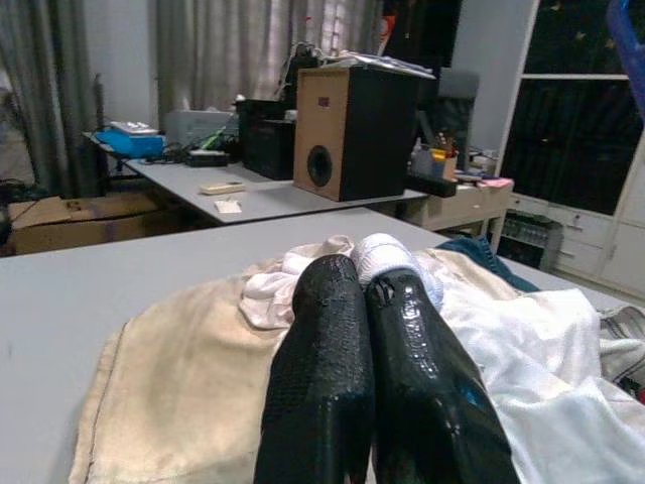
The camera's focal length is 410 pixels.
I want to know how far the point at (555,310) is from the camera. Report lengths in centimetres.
37.2

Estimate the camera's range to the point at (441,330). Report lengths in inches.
2.7

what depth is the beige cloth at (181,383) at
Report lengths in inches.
12.8

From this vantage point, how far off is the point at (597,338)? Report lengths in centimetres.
35.5

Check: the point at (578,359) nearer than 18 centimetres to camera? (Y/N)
N.

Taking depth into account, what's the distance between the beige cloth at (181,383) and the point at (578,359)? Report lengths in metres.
0.320

